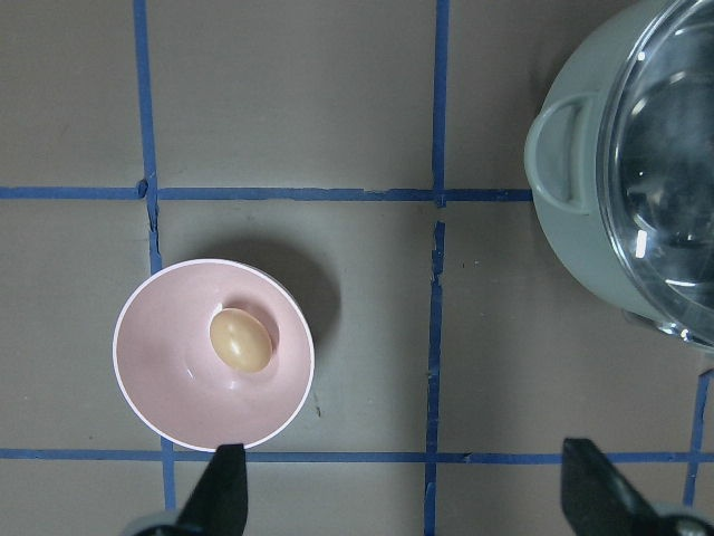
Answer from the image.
> I'd like the distance from the camera to pixel column 240, row 69. I need it in inches. Round it. Say it as you would aloud.
Sixteen inches.
> What depth does the camera see pixel column 380, row 61 at in inches? Round it. Say it as you would aloud.
Sixteen inches.
> Pick the nearer of pixel column 638, row 361 and pixel column 578, row 451.
Pixel column 578, row 451.
> Calculate the distance from pixel column 240, row 69 to pixel column 380, row 61. I need it in inches. Round it. Say it as you would aloud.
Four inches.
> Taking 30 inches as the threshold, is pixel column 170, row 111 beyond it from the camera? (Y/N)
N.
> Where along the depth axis is pixel column 465, row 166, counting from the camera in inches? Round it. Say it as you would aloud.
Seventeen inches.
> what's the real distance pixel column 175, row 413 to pixel column 578, row 451
I need it in inches. Round it. Say it as you would aloud.
Fourteen inches.
> How far back from the lens is pixel column 175, row 413 in inches? Round it. Say it as you would aloud.
Sixteen inches.
